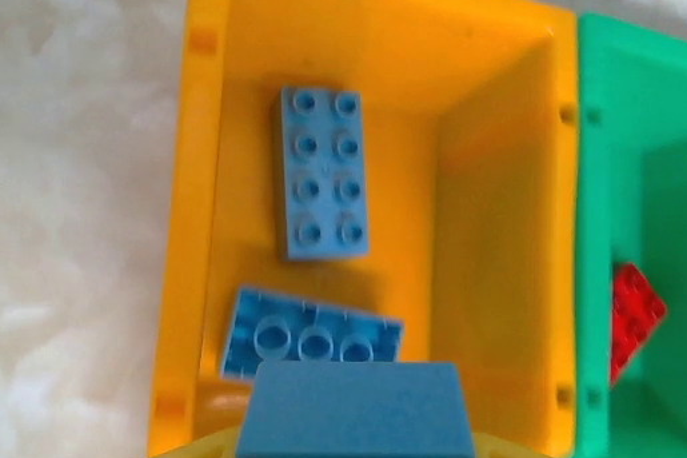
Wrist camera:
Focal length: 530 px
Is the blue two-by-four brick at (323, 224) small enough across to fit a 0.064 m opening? Yes.
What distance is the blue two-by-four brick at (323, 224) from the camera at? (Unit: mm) 193 mm.
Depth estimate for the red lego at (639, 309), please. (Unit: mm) 240 mm.
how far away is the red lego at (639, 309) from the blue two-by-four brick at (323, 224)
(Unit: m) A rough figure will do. 0.15 m.
